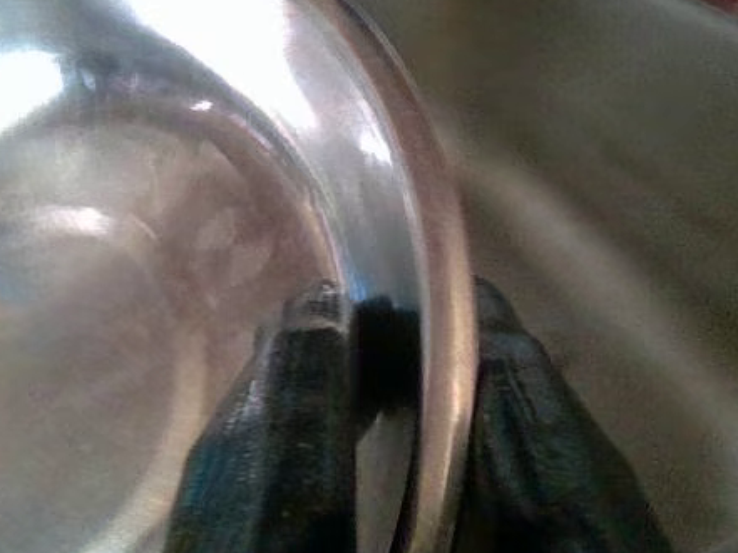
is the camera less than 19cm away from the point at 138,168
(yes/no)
yes
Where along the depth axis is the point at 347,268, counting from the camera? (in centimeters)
Roughly 10.4cm.
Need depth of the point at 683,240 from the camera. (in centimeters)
Somewhere near 29.6cm.
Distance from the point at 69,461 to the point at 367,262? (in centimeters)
About 7.0cm apart.
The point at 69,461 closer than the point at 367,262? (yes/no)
no
